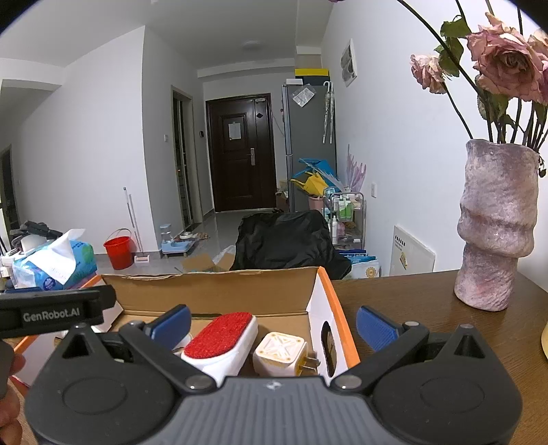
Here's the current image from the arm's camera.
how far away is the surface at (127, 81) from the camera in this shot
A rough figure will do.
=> The depth is 1.91 metres.
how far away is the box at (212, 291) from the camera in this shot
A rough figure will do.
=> The depth is 0.32 metres.
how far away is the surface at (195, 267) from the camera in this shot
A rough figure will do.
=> The depth is 1.77 metres.
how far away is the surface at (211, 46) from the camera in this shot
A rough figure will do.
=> The depth is 2.71 metres.
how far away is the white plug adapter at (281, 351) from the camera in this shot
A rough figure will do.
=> The depth is 0.22 metres.
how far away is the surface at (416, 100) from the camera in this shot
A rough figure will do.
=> The depth is 0.83 metres.
